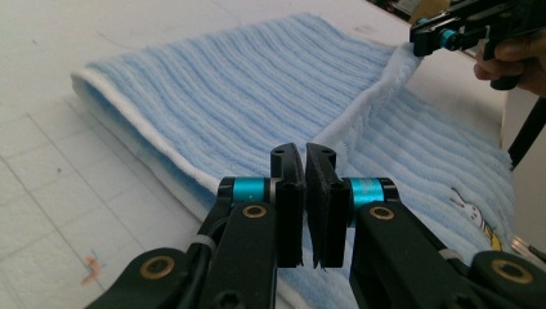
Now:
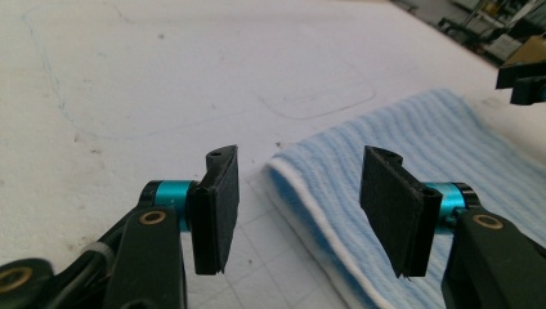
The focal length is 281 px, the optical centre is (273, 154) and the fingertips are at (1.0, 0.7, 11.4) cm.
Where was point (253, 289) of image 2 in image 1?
[59, 192]
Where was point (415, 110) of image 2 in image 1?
[269, 28]
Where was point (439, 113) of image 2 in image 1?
[297, 31]
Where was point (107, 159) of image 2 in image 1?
out of view
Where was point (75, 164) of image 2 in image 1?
out of view
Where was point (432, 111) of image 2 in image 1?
[288, 29]
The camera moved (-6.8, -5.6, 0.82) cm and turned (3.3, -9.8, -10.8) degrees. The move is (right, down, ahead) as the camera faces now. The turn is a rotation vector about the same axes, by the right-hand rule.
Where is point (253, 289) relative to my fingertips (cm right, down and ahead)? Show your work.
Same point in image 1: (59, 192)
Lens distortion: small
Corrected for the turn = (59, 192) rotated by (-3.3, 9.8, 10.8) degrees = (121, 171)
Parallax in x = 121 - 253 = -132 px
Pixels from centre = 121 - 273 = -152 px
Depth = (focal length × move right - pixels from centre × move ahead) / parallax = (281 × (-6.8) - (-152) × 0.82) / (-132) = (-1910.8 - (-124.64)) / (-132) = -1786.16 / (-132) = 13.5 cm
Right of the camera = (x - centre x) × depth / focal length = (253 - 273) × 13.5 / 281 = -1.0 cm
Down from the camera = (y - centre y) × depth / focal length = (289 - 154) × 13.5 / 281 = 6.5 cm
From the fingertips = (right, down, depth) - fingertips = (-1.0, 6.5, 13.5) - (1.0, 0.7, 11.4) = (-2.0, 5.8, 2.1) cm
Between the fingers? no
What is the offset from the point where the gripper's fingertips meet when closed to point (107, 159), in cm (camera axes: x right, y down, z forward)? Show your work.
Same point in image 1: out of view, so can't triangulate
Estimated depth ≈ 15.7 cm
Right of the camera = (x - centre x) × depth / focal length = (107 - 273) × 15.7 / 281 = -9.3 cm
Down from the camera = (y - centre y) × depth / focal length = (159 - 154) × 15.7 / 281 = 0.3 cm
From the fingertips = (right, down, depth) - fingertips = (-9.3, 0.3, 15.7) - (1.0, 0.7, 11.4) = (-10.3, -0.4, 4.3) cm
Between the fingers? no
